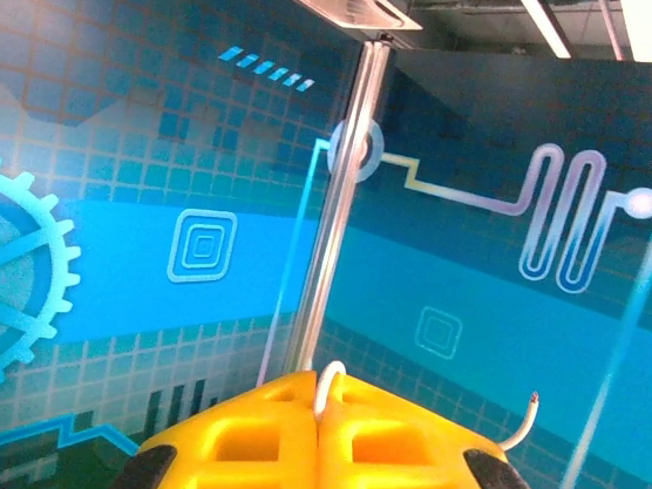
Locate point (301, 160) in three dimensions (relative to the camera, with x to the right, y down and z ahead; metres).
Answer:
(-0.043, -0.149, 0.802)

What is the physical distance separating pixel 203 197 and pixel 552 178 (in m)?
0.512

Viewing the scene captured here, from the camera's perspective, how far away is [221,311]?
765 mm

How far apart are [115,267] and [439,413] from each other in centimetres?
56.5

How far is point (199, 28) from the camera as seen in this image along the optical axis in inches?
22.82

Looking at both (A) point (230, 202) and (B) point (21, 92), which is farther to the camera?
(A) point (230, 202)

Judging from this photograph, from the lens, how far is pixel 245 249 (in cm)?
76.6

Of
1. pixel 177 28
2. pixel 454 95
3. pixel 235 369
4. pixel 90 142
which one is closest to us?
pixel 90 142

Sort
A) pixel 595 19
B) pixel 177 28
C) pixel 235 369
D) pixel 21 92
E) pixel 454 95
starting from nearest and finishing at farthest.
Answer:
pixel 21 92 < pixel 177 28 < pixel 454 95 < pixel 235 369 < pixel 595 19

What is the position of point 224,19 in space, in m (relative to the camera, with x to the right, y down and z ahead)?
(-0.138, -0.305, 0.603)

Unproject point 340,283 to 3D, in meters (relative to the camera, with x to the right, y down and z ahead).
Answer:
(0.028, 0.075, 0.898)

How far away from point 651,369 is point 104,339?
0.725 meters

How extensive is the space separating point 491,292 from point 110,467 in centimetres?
64.4

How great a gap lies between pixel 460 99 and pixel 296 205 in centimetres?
33.2

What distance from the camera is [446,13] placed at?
3.592 metres

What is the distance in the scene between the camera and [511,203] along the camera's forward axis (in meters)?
0.703

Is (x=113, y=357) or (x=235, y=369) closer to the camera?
(x=113, y=357)

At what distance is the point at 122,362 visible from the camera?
649 mm

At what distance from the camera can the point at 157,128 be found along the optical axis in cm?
58.0

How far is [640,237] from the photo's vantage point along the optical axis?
0.606 m

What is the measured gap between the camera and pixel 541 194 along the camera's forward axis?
0.678 meters

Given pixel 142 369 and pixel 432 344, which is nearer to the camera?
pixel 142 369

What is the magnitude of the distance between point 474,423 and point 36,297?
0.660 meters
